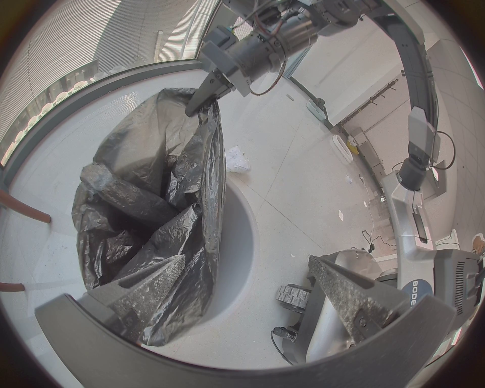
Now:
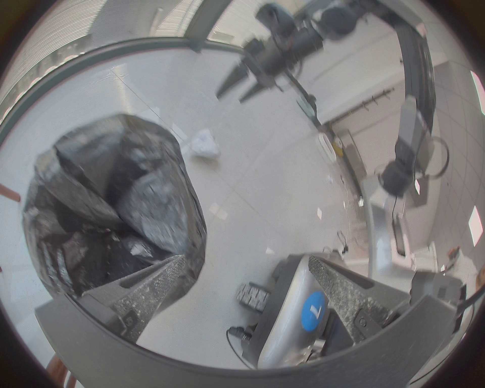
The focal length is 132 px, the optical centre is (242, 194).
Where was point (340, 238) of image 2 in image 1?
[365, 237]
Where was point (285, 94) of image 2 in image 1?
[295, 102]
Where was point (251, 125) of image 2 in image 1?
[271, 138]
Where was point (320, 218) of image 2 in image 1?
[342, 220]
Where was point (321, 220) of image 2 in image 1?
[343, 221]
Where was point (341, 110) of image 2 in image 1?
[350, 109]
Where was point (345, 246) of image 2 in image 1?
[371, 244]
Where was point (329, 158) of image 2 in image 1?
[346, 158]
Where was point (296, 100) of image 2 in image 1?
[306, 106]
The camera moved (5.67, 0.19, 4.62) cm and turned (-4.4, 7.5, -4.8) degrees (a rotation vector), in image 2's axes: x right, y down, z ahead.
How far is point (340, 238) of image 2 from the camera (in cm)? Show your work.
Same point in image 1: (365, 237)
Lens distortion: too large to triangulate
Depth: about 109.6 cm
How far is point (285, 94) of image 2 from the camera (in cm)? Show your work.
Same point in image 1: (295, 102)
Lens distortion: too large to triangulate
Depth: about 143.2 cm
